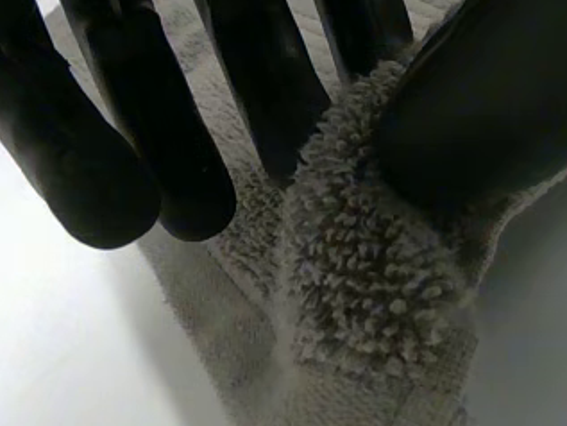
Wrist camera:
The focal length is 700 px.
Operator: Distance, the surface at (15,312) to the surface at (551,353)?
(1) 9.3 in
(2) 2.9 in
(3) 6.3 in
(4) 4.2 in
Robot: 3
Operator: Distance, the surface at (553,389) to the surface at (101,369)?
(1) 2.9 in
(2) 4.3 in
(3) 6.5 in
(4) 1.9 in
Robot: 2
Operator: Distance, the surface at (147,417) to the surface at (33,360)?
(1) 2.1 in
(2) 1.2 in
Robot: 1
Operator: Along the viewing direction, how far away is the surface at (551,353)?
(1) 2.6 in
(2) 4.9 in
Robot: 2
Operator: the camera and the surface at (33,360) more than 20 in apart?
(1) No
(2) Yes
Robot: 1
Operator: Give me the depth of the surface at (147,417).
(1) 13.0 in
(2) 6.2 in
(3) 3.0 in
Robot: 2
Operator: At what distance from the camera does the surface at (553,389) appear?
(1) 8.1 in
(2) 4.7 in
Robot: 2
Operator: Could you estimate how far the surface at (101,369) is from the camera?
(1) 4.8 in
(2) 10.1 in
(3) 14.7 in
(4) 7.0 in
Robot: 4
